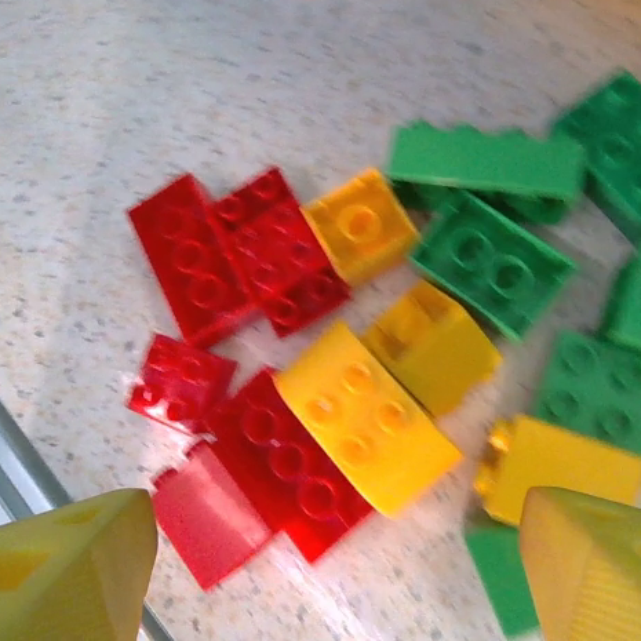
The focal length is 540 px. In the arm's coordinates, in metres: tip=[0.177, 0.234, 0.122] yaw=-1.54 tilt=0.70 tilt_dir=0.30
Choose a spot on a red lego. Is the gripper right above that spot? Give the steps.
Red lego: pixel (184, 379)
Spot straight below the gripper: (389, 478)
Offset right in the picture ≈ -0.079 m
Offset up in the picture ≈ 0.034 m
Picture right, in the arm's axes = (cos(yaw), sin(yaw)) = (cos(-1.54), sin(-1.54)) = (0.031, -1.000)
Picture up, in the arm's axes = (-sin(yaw), cos(yaw)) = (1.000, 0.031)
Move = offset right × picture right + offset up × picture up = -0.079 × (0.031, -1.000) + 0.034 × (1.000, 0.031) = (0.032, 0.080) m
Target = tip + move = (0.177, 0.234) + (0.032, 0.080) = (0.209, 0.314) m
Length of the move = √(0.032² + 0.080²) = 0.086 m
Lined up (within 0.02 m)? 0.086 ≥ 0.02, so no
